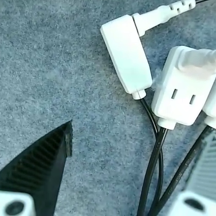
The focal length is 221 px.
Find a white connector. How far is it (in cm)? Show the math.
Location: (164, 10)
Endpoints: (136, 25), (195, 4)
Size in the image = sqrt((195 - 136)^2 + (25 - 4)^2) = 63 px
Physical size: about 4.3 cm
Distance from the camera = focal length * physical size / size in the image = 221 * 4.3 / 63 = 15.1 cm
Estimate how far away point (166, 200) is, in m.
0.192
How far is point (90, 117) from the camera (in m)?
0.197
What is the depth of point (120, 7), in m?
0.175
